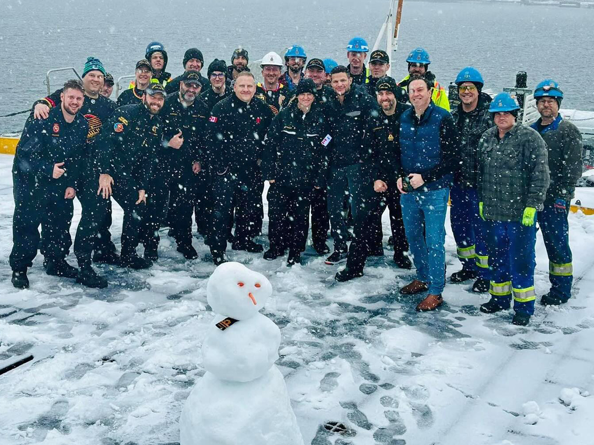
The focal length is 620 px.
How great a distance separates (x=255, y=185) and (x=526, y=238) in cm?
310

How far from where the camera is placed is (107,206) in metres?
6.51

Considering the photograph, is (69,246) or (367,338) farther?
(69,246)

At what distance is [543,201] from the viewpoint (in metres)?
5.17

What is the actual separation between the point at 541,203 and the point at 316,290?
2281 mm

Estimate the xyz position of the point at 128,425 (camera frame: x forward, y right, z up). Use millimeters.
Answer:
(3953, -1081, -1301)

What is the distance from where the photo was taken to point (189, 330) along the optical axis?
5.26 m

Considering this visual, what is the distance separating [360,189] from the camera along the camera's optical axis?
6.36 metres

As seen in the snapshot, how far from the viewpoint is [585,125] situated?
93.8 ft

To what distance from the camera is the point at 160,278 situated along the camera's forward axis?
21.2ft

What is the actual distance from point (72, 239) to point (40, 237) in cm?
103

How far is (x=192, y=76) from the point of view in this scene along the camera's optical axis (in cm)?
687

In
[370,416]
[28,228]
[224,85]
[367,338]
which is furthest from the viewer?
[224,85]

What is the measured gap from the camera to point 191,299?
5.93m

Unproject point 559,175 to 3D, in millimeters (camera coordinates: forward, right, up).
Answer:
(5612, 2387, 432)

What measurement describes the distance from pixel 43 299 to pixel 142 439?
102 inches

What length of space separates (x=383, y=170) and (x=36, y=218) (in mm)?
3462

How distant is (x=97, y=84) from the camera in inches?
254

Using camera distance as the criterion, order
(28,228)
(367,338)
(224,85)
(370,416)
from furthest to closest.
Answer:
(224,85) > (28,228) > (367,338) > (370,416)

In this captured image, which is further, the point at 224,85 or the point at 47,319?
the point at 224,85

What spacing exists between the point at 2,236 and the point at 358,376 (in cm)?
520

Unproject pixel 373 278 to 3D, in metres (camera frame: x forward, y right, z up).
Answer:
(6.52, 0.81, -0.59)
